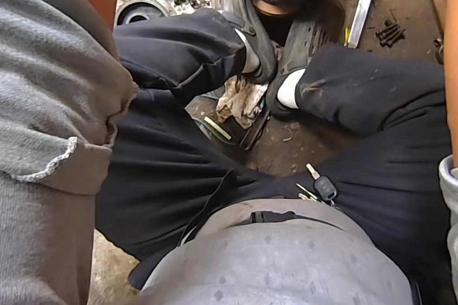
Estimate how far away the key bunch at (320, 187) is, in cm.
44.7
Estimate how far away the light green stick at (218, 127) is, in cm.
76.7
